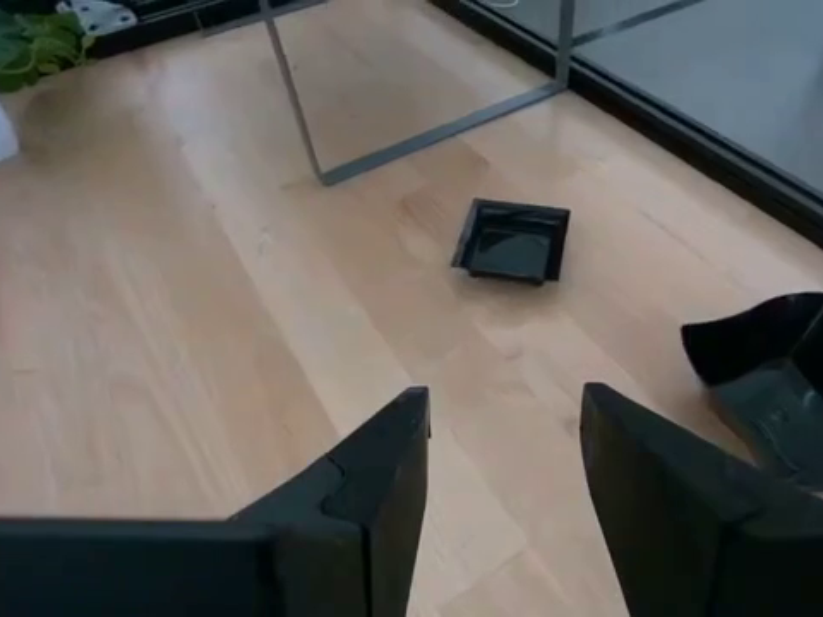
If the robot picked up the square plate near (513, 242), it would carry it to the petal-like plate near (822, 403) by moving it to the right in the frame.
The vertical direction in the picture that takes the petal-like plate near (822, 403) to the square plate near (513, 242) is up.
